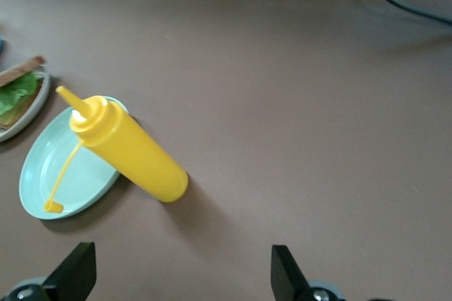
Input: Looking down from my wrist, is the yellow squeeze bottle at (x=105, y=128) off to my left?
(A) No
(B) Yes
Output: (B)
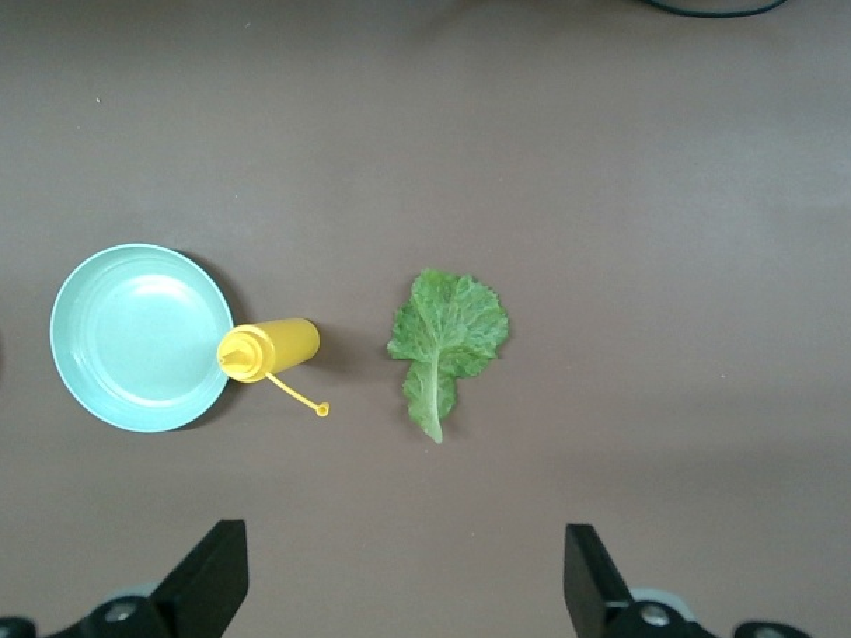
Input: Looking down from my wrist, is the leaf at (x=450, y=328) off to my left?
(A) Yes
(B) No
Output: (B)
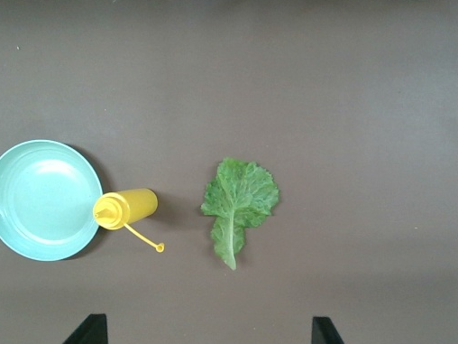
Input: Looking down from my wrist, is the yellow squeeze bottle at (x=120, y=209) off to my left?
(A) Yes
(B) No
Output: (A)
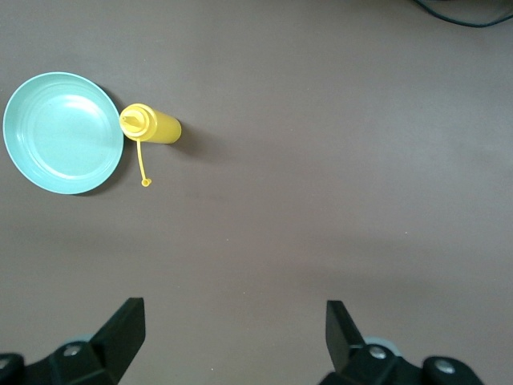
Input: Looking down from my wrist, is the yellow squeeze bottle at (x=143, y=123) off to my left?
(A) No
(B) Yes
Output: (B)
